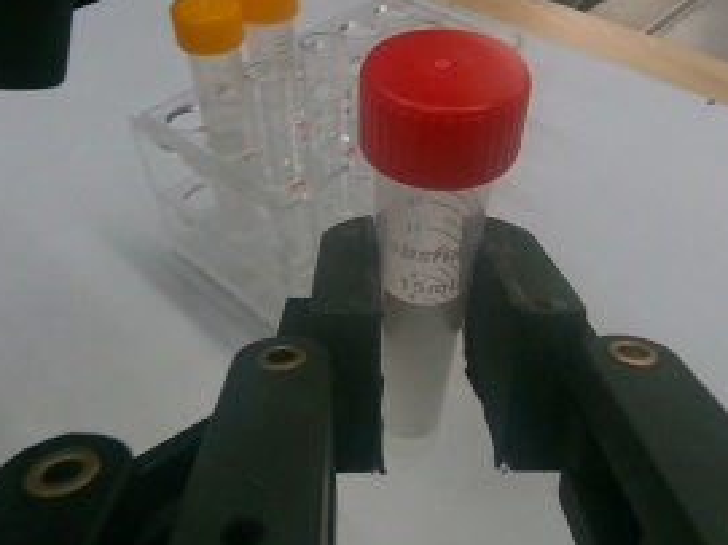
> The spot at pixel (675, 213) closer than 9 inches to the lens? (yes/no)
No
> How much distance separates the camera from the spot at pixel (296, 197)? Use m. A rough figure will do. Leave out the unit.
0.20
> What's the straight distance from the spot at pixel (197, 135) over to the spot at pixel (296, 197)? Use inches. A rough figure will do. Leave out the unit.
2
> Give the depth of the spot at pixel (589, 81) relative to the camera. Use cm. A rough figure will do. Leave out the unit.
37
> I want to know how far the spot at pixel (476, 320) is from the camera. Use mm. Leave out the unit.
91
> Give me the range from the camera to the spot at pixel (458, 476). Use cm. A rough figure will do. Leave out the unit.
20
